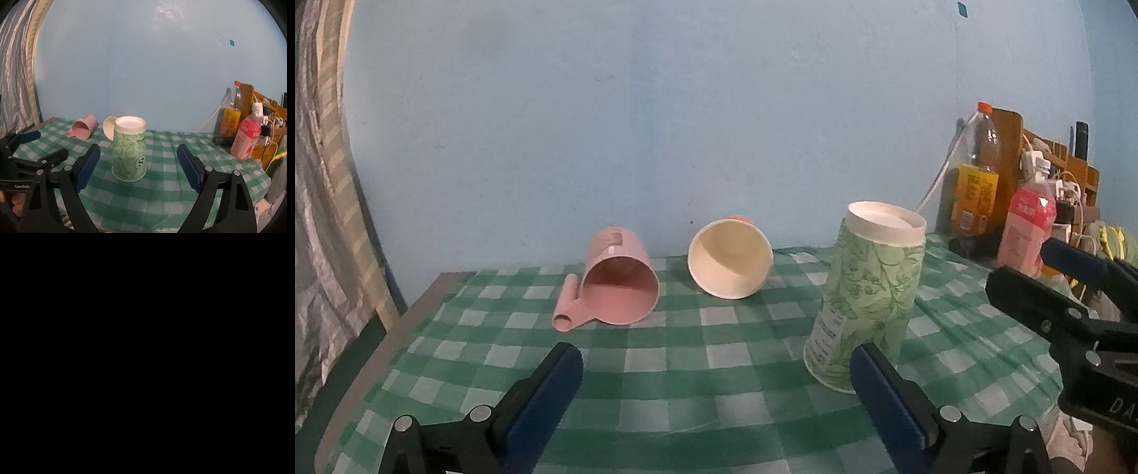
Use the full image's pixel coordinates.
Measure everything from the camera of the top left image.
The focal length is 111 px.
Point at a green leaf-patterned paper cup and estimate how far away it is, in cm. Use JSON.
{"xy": [129, 151], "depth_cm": 19.4}
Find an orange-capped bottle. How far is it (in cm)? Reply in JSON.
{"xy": [231, 114], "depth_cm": 33.9}
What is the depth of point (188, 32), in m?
0.325
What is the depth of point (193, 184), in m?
0.066
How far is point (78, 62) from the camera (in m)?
0.409
